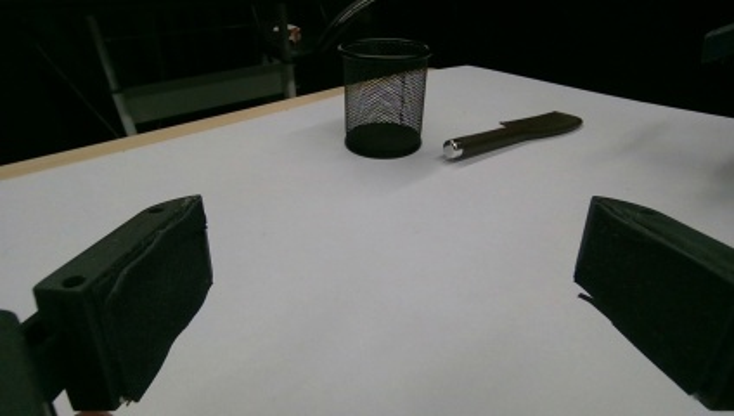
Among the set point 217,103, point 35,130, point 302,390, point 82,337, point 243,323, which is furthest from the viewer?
point 217,103

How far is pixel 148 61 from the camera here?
1644 millimetres

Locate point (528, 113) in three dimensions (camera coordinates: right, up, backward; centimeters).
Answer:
(21.4, 12.5, -49.6)

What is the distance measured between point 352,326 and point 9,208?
306 millimetres

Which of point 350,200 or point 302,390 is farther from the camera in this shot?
point 350,200

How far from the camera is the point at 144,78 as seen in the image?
1654 mm

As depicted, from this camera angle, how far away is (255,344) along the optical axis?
199 millimetres

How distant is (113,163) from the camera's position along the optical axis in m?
0.372

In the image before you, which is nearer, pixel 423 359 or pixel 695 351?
pixel 695 351

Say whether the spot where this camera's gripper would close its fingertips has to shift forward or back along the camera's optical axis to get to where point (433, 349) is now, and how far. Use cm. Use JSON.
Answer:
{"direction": "forward", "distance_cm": 8.5}

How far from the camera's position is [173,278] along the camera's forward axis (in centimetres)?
7.6

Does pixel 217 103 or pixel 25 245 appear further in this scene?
pixel 217 103

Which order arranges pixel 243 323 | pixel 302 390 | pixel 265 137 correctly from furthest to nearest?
pixel 265 137, pixel 243 323, pixel 302 390

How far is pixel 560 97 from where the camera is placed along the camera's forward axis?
1.814 ft

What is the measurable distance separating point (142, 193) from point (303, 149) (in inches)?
6.16

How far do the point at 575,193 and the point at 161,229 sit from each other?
33.8 centimetres

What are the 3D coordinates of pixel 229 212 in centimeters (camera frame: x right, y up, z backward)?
(-11.1, -0.3, -30.2)

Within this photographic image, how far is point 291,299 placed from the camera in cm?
22.6

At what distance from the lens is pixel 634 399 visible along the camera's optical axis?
0.570 ft

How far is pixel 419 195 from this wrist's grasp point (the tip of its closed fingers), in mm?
217

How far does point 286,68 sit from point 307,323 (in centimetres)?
166.2

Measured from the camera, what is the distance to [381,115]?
14.16 inches

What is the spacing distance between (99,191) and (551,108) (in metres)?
0.537

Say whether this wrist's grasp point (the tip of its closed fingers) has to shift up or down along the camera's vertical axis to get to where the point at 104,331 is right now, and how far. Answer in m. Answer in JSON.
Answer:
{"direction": "down", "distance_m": 0.018}

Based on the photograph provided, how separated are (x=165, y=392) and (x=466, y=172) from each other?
29.1 cm

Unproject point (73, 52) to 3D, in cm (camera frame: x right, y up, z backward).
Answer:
(-110.9, 58.7, -140.8)

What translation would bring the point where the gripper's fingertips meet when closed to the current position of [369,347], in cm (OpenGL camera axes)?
(-0.8, -7.1, -8.6)
